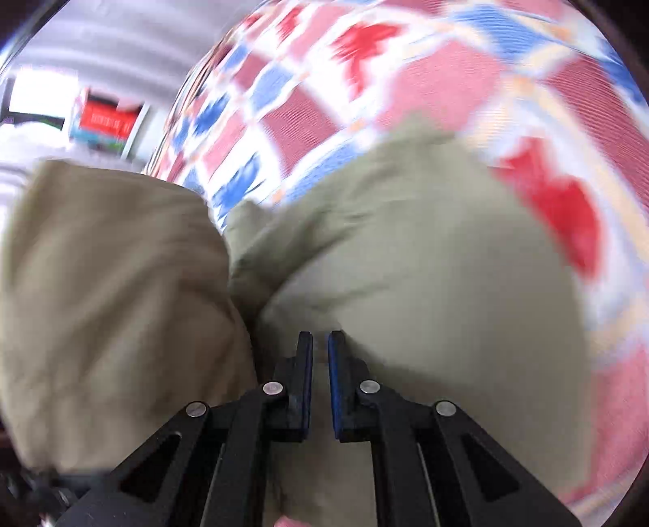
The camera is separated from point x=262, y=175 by 0.320 m.
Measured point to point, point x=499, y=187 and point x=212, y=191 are 0.449 m apart.
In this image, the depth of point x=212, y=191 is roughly 0.420 m.
